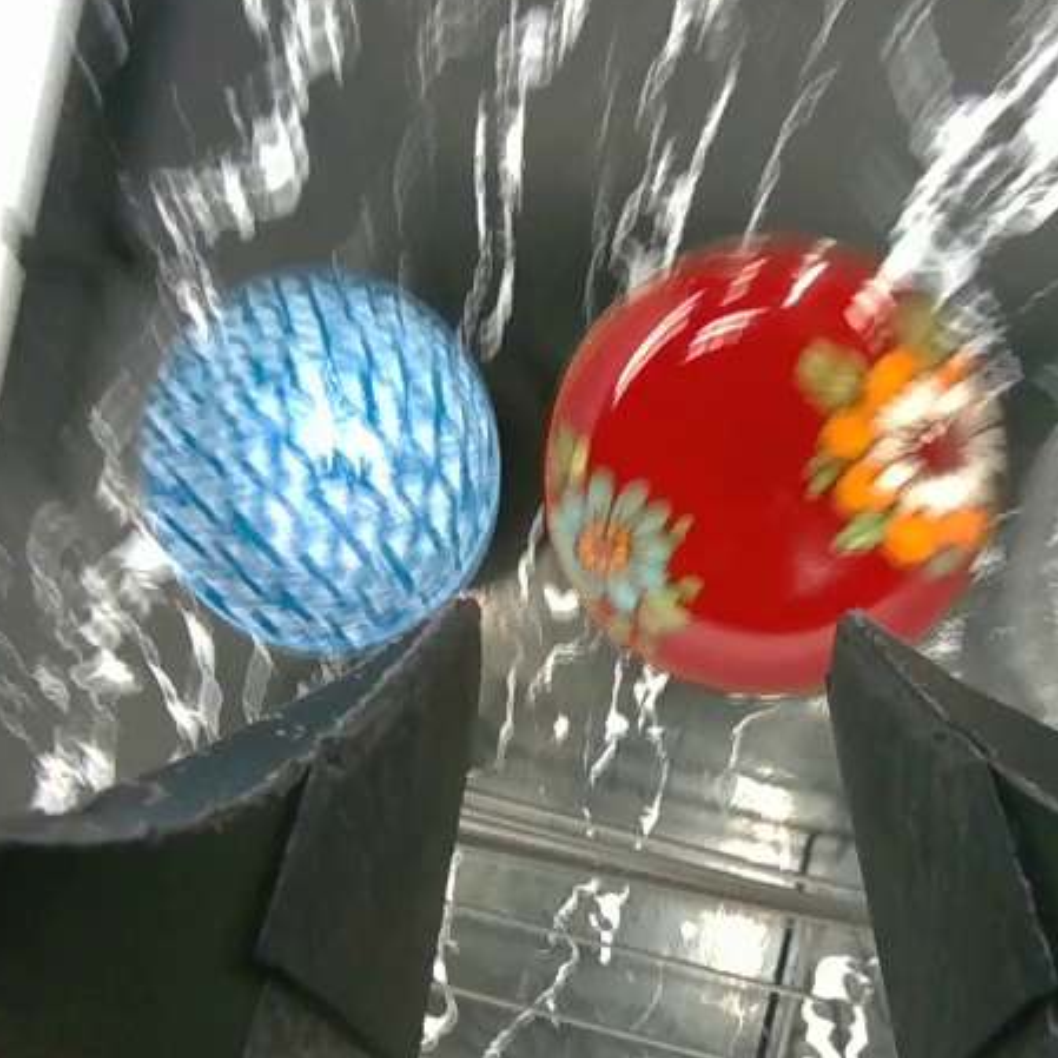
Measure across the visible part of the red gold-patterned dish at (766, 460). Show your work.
Actual span ≈ 16.1 cm
Opposite edges: (568, 577), (971, 352)
Span in pixels = √((971 − 568)² + (577 − 352)²) = 462 px
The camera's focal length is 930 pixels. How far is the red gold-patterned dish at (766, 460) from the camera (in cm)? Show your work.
Depth = focal length × actual span ÷ span in pixels = 930 × 16.1 ÷ 462 = 32.4 cm
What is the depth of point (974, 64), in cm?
33.0
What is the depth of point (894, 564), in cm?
32.6
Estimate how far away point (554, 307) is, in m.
0.343
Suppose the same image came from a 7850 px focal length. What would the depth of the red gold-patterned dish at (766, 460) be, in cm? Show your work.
Depth = focal length × actual span ÷ span in pixels = 7850 × 16.1 ÷ 462 = 273.6 cm
